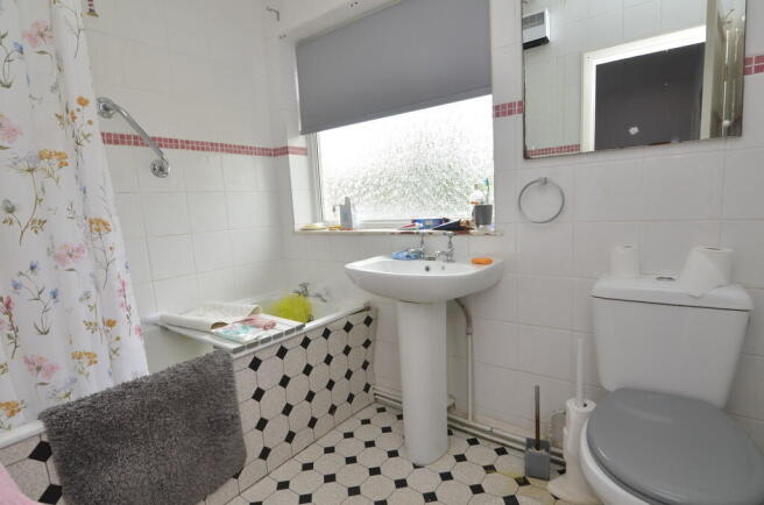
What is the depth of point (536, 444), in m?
1.38
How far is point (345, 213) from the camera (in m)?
2.07
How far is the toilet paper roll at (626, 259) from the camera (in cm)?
123.6
